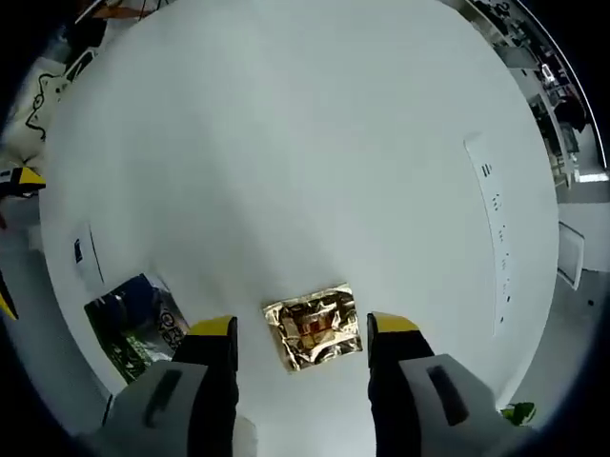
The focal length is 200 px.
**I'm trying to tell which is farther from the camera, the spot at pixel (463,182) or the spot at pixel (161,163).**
The spot at pixel (463,182)

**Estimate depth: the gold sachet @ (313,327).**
~13.7cm

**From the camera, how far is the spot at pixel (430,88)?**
~14.9cm

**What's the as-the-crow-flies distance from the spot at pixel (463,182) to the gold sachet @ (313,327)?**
~19.8cm

